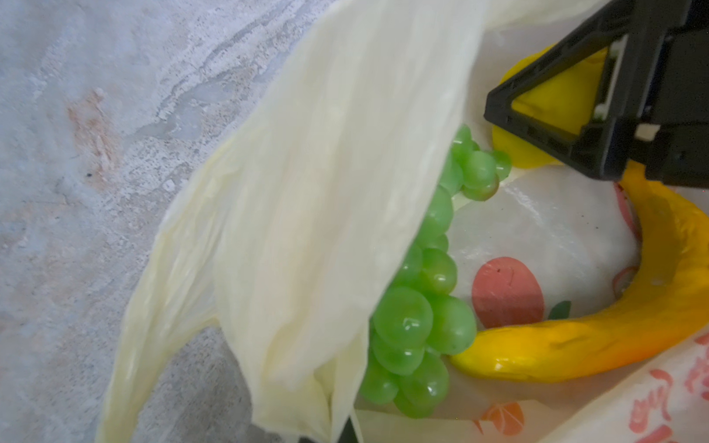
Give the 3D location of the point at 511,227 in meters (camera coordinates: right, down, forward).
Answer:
(0.096, 0.004, 0.189)

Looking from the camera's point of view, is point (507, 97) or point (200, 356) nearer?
point (200, 356)

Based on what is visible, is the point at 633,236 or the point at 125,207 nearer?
the point at 125,207

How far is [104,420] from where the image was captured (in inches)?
4.31

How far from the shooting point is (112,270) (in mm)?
130

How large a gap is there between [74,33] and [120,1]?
0.03 m

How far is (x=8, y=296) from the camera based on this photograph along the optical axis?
4.60 inches

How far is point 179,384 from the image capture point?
12.2cm

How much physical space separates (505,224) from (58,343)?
0.24 meters

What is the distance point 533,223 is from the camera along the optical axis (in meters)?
0.19

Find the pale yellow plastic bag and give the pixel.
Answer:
(328, 177)

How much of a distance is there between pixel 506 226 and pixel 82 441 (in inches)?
9.20

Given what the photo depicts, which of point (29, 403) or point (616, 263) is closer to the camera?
point (29, 403)

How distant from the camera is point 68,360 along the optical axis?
0.12m

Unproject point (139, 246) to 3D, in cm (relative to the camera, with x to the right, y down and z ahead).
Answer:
(-10.5, 1.2, 13.6)

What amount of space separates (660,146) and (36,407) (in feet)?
0.86

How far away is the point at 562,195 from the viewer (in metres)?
0.21

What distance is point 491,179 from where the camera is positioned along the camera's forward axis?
17.7cm
